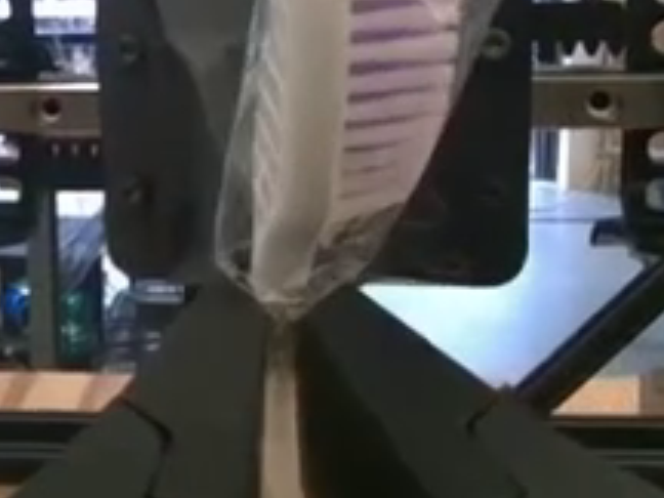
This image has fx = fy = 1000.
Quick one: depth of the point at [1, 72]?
19.0 centimetres
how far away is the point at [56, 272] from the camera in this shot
191.6 centimetres
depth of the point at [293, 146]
9.9 centimetres
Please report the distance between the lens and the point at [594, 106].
18.6 centimetres
